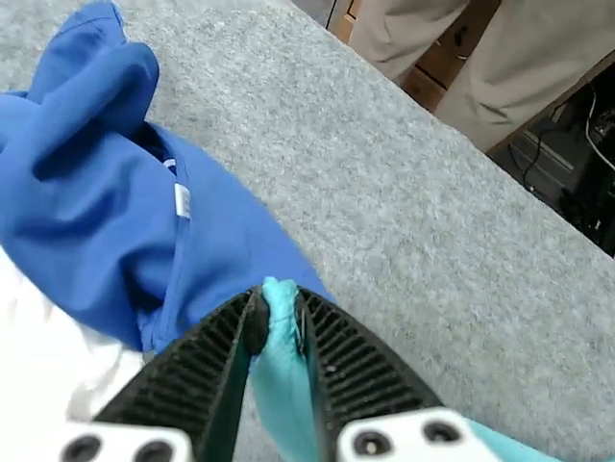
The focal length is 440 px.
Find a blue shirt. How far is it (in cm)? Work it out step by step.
Pixel: (97, 213)
Edge pixels: (33, 282), (204, 154)
Size in pixels = sqrt((204 - 33)**2 + (282 - 154)**2) = 214 px
True size ~ 9.6 cm
Depth = focal length * true size / size in pixels = 440 * 9.6 / 214 = 19.7 cm
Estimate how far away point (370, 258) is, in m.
0.264
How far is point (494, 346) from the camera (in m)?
0.263
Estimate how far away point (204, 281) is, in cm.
19.7
